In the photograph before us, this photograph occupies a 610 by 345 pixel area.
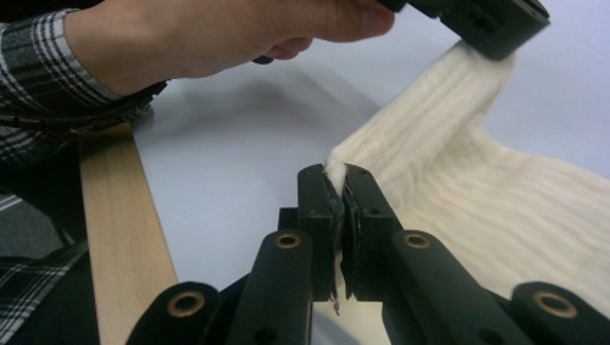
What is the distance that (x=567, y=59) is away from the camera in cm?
22.9

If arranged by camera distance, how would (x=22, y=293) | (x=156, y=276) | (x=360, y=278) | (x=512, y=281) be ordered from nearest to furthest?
(x=360, y=278)
(x=512, y=281)
(x=156, y=276)
(x=22, y=293)

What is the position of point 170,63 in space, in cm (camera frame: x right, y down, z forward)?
(-7.4, -6.0, 17.3)

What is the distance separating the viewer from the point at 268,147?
21.0cm

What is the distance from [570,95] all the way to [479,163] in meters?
0.095

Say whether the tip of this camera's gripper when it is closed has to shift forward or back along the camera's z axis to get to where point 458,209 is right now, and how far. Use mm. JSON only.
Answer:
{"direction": "forward", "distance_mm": 49}

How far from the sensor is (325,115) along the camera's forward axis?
0.729 ft

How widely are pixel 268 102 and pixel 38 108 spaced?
142 mm

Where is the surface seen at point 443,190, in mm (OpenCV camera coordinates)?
(75, 10, 168)

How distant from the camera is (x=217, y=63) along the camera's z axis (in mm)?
171

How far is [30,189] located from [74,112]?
19.8 centimetres

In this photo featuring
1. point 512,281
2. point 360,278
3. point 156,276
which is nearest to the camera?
point 360,278

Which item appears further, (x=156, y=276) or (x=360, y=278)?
(x=156, y=276)

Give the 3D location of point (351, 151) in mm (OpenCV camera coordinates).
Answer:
(18, -8, 119)

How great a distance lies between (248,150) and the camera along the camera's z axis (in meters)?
0.210

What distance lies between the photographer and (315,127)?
21.6 centimetres

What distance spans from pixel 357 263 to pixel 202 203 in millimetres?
135

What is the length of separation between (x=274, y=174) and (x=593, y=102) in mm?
210

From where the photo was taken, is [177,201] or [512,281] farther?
[177,201]

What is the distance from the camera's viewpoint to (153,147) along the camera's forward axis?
0.732ft

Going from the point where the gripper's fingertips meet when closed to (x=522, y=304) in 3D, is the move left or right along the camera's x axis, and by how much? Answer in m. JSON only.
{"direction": "right", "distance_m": 0.029}

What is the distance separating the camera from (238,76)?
10.33 inches

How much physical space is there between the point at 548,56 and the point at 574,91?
0.041 m

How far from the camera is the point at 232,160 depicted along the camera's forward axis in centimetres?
20.7

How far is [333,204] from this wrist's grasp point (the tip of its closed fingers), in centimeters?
2.4

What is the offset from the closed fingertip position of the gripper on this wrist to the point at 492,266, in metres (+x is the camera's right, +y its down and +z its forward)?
(0.070, 0.033, 0.018)

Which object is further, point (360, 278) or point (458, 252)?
point (458, 252)
